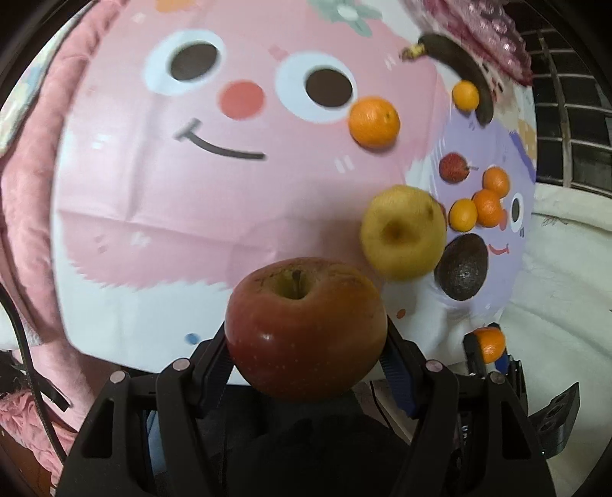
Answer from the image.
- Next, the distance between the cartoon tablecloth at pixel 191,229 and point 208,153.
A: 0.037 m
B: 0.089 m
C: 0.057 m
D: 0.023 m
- C
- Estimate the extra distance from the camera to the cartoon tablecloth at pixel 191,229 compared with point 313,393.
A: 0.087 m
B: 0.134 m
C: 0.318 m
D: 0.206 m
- A
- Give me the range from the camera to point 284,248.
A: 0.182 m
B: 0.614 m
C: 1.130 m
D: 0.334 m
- A
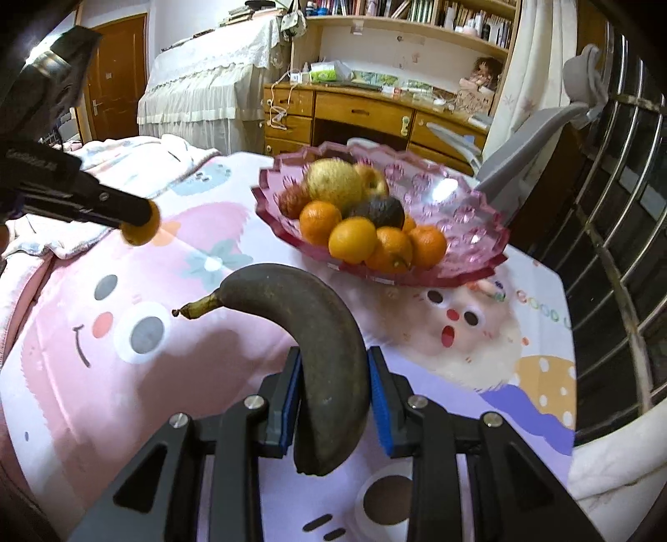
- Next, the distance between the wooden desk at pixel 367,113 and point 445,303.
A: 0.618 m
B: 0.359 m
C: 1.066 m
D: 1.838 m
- C
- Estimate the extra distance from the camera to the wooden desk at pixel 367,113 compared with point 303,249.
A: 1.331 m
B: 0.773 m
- B
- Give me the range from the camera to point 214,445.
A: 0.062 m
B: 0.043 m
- A
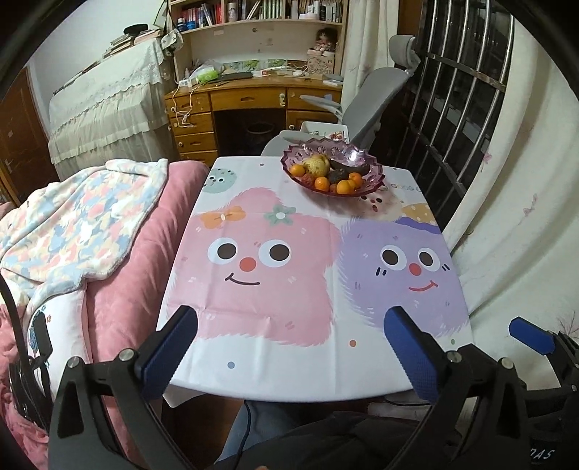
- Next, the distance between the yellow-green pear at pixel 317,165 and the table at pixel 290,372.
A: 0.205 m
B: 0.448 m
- B
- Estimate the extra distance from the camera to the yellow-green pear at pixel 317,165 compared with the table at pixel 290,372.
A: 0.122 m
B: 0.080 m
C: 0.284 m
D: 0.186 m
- D
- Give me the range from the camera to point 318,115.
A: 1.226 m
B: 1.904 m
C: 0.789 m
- A
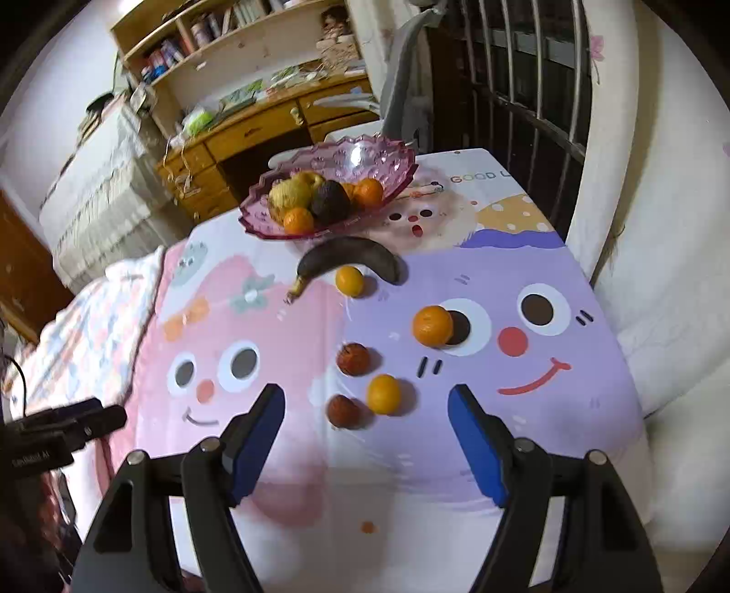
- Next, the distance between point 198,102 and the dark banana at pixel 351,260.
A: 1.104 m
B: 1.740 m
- B
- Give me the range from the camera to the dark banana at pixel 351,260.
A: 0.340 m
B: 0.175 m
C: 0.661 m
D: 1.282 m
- A
